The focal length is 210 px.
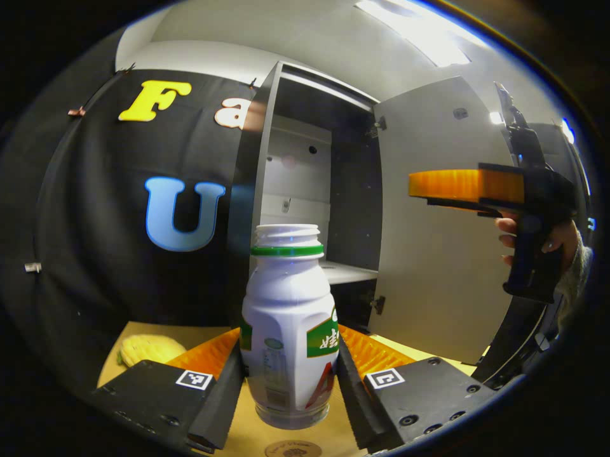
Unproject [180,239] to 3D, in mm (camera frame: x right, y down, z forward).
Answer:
(-461, 46, 655)

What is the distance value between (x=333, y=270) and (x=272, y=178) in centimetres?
40.2

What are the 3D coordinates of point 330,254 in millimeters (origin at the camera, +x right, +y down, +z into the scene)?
(99, 113, 760)

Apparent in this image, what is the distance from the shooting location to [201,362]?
7.6 cm

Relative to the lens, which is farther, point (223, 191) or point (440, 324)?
point (223, 191)

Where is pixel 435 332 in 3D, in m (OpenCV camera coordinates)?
(0.309, 0.268, 0.339)

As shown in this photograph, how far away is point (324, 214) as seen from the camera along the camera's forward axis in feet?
2.536

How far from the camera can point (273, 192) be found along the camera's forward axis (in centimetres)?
67.7

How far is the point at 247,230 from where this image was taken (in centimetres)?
35.8

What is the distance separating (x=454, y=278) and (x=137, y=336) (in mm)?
776

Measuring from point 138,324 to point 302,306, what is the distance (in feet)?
2.860

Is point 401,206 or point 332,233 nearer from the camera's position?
point 401,206

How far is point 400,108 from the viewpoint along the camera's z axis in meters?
0.447

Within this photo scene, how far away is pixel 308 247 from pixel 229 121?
957mm

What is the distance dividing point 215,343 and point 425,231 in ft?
1.528

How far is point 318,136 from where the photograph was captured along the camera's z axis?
30.52 inches

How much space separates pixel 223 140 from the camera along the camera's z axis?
761 millimetres

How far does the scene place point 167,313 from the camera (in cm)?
59.8

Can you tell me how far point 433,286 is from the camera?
14.84 inches

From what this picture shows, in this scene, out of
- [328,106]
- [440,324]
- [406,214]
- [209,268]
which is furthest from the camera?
[209,268]

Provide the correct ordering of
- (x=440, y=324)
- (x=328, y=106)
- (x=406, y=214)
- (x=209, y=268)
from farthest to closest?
(x=209, y=268) > (x=328, y=106) > (x=406, y=214) > (x=440, y=324)

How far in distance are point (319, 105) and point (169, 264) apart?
2.774 feet

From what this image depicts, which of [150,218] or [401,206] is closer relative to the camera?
[401,206]
